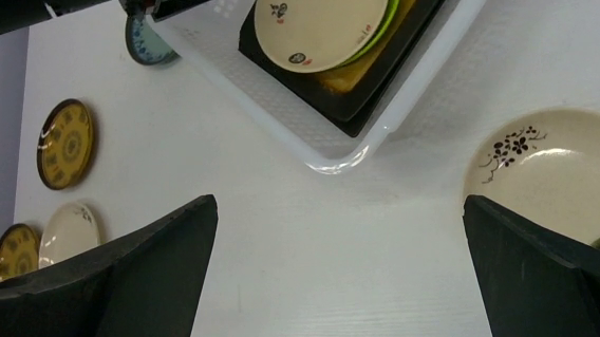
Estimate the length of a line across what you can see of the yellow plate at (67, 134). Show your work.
Physical size ≈ 14.7 cm
Edges: (57, 189), (74, 100)
Size in pixels = √((74 - 57)² + (189 - 100)²) = 91 px
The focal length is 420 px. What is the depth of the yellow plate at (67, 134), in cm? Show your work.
Depth = focal length × physical size / size in pixels = 420 × 14.7 / 91 = 67.8 cm
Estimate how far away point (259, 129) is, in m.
0.493
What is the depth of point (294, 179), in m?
0.457
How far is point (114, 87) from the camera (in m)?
0.649
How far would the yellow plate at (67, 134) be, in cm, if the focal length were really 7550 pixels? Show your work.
Depth = focal length × physical size / size in pixels = 7550 × 14.7 / 91 = 1219.6 cm
